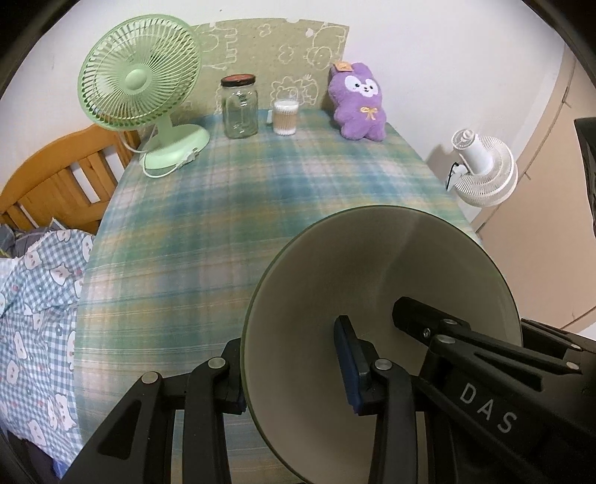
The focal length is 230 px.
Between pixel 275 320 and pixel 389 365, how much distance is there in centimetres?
4.8

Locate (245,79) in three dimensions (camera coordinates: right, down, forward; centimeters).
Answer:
(-10.6, -34.6, 33.0)

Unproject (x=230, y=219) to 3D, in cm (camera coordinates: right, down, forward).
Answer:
(-10.2, -5.9, 31.8)

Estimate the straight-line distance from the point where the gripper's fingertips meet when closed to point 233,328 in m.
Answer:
0.137

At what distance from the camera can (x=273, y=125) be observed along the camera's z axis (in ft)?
1.471

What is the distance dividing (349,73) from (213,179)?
401mm

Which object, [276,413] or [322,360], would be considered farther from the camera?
[322,360]

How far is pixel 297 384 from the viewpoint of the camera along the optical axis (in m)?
0.094

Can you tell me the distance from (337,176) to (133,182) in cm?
40.3

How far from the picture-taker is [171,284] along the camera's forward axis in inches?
10.11

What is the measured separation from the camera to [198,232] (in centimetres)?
30.1

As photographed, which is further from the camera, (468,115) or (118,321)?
(468,115)

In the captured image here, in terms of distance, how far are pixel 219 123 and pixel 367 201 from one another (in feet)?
1.349

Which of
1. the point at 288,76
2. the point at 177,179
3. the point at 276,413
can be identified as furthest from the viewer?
the point at 288,76

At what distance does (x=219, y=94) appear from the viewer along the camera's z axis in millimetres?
437

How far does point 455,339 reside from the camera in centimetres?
6.9

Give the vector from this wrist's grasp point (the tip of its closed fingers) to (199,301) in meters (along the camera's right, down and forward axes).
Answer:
(-0.120, 0.014, 0.120)

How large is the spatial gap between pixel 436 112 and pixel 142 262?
894 millimetres

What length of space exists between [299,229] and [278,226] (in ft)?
0.099

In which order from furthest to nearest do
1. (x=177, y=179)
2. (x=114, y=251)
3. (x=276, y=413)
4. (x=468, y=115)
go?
(x=468, y=115), (x=177, y=179), (x=114, y=251), (x=276, y=413)

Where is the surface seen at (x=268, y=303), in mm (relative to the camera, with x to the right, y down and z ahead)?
(-12, 17, 85)

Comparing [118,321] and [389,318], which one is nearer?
[389,318]

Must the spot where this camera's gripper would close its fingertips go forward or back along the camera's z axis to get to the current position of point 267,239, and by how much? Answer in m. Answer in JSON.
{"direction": "forward", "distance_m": 0.173}

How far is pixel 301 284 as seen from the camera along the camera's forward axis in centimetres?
10.2

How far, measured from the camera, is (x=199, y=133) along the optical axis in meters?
0.417

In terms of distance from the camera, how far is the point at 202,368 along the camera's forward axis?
0.233 feet

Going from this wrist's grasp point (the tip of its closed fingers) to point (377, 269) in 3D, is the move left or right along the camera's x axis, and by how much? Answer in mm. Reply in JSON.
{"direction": "right", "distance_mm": 44}
